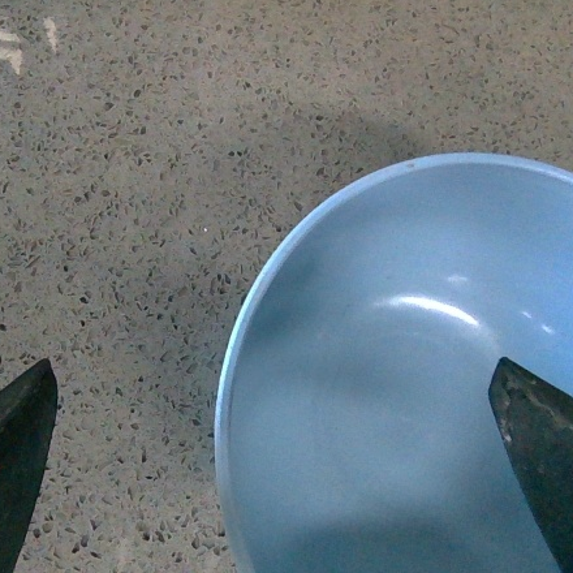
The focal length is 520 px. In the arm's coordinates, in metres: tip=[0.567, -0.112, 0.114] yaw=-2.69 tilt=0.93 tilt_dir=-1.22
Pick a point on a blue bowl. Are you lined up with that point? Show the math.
Blue bowl: pixel (363, 461)
Going straight down, the gripper lands at: (217, 415)
Offset right in the picture ≈ 0.043 m
Offset up in the picture ≈ -0.013 m
Picture right, in the arm's axes = (cos(yaw), sin(yaw)) = (cos(-2.69), sin(-2.69)) = (-0.900, -0.436)
Picture up, in the arm's axes = (-sin(yaw), cos(yaw)) = (0.436, -0.900)
Move = offset right * picture right + offset up * picture up = 0.043 * (-0.900, -0.436) + (-0.013) * (0.436, -0.900) = (-0.044, -0.007) m
Target = tip + move = (0.567, -0.112) + (-0.044, -0.007) = (0.523, -0.119) m
Distance to move = sqrt((-0.044)^2 + (-0.007)^2) = 0.045 m
Lined up (within 0.02 m)? 0.045 >= 0.02, so no
